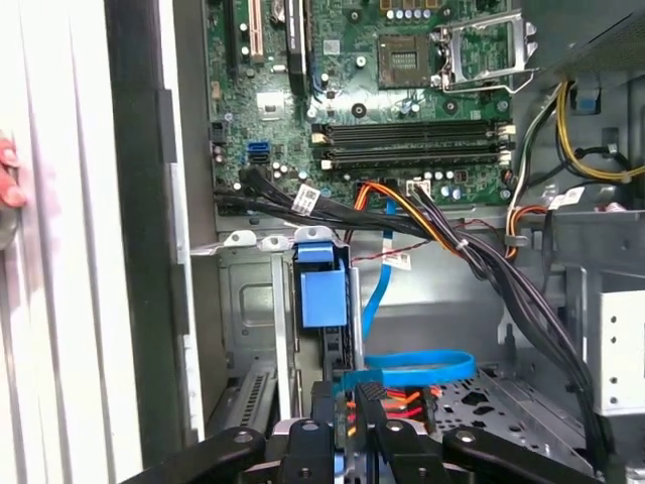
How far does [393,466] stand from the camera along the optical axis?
0.09 meters

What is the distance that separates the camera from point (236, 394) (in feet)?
1.06

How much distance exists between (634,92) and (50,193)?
50.3cm

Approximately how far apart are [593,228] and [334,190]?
0.586ft

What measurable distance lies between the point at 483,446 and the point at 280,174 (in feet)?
0.83

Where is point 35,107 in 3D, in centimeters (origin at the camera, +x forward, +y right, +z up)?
(33.6, -24.2, 11.8)

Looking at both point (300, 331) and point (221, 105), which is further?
point (221, 105)

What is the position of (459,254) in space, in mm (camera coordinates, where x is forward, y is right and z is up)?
(278, 97, -6)

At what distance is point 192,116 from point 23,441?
1.070ft

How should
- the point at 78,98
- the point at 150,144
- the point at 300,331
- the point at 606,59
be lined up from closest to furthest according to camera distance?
the point at 150,144 → the point at 300,331 → the point at 606,59 → the point at 78,98

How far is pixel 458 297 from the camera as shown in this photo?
0.35 metres

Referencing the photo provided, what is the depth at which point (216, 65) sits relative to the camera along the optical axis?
31.8cm

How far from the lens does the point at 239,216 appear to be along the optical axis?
33.5 cm

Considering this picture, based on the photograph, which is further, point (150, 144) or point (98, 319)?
point (98, 319)

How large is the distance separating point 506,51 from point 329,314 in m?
0.27

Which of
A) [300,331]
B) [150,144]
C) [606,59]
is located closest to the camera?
[150,144]

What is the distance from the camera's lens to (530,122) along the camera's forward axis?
33.5cm

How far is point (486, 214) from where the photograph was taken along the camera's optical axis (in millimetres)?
338

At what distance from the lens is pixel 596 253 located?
0.24 m

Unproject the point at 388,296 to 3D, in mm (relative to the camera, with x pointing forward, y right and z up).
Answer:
(352, 60, -44)

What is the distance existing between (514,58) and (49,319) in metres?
0.44

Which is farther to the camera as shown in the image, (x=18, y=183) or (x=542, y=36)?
(x=18, y=183)

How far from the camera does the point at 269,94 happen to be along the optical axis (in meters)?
0.32
